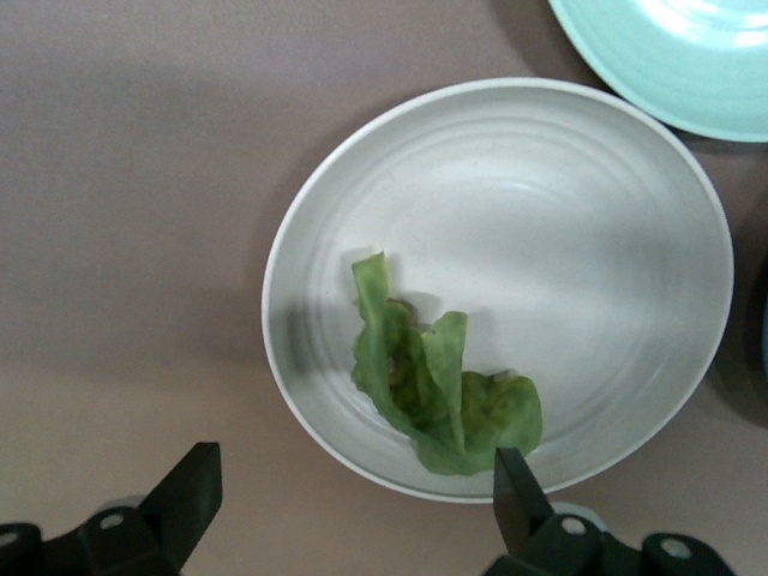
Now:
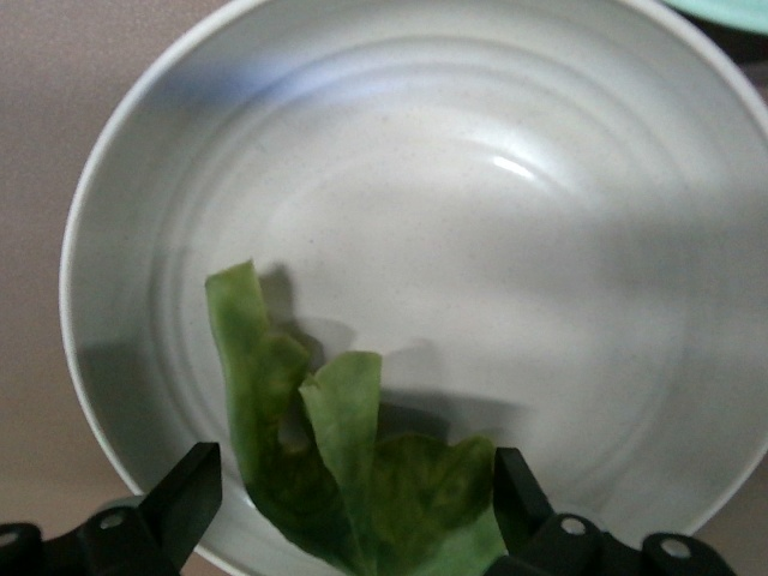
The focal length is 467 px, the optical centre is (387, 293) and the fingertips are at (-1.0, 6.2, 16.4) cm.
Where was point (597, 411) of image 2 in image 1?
[595, 359]
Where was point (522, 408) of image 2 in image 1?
[547, 356]
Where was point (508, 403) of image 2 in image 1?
[538, 353]
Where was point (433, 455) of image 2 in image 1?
[488, 385]
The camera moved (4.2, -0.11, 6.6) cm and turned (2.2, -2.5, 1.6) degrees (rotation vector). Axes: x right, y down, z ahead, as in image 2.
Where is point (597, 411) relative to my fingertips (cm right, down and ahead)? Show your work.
Same point in image 1: (595, 359)
Lens distortion: small
With the camera's turn undone = (595, 359) rotated by (-2.2, 2.5, -1.6) degrees = (623, 373)
Parallax in y = 373 - 411 = -38 px
Pixels from centre = 373 - 293 = 80 px
Depth = (focal length * move down - pixels from centre * move ahead) / parallax = (467 * (-0.11) - 80 * 6.6) / (-38) = (-51.37 - 528) / (-38) = -579.37 / (-38) = 15.2 cm
Right of the camera = (x - centre x) * depth / focal length = (597 - 387) * 15.2 / 467 = 6.8 cm
Down from the camera = (y - centre y) * depth / focal length = (411 - 293) * 15.2 / 467 = 3.8 cm
From the fingertips = (right, down, depth) - fingertips = (6.8, 3.8, 15.2) - (-1.0, 6.2, 16.4) = (7.8, -2.4, -1.2) cm
Between the fingers? no
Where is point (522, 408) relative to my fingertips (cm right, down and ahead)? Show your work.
Same point in image 1: (547, 356)
Lens distortion: small
With the camera's turn undone = (547, 356) rotated by (-2.2, 2.5, -1.6) degrees = (573, 371)
Parallax in x = 573 - 522 = 51 px
Pixels from centre = 573 - 387 = 186 px
Depth = (focal length * move right - pixels from centre * move ahead) / parallax = (467 * 4.2 - 186 * 6.6) / 51 = (1961.4 - 1227.6) / 51 = 733.8 / 51 = 14.4 cm
Right of the camera = (x - centre x) * depth / focal length = (522 - 387) * 14.4 / 467 = 4.2 cm
Down from the camera = (y - centre y) * depth / focal length = (408 - 293) * 14.4 / 467 = 3.5 cm
From the fingertips = (right, down, depth) - fingertips = (4.2, 3.5, 14.4) - (-1.0, 6.2, 16.4) = (5.2, -2.7, -2.0) cm
Between the fingers? no
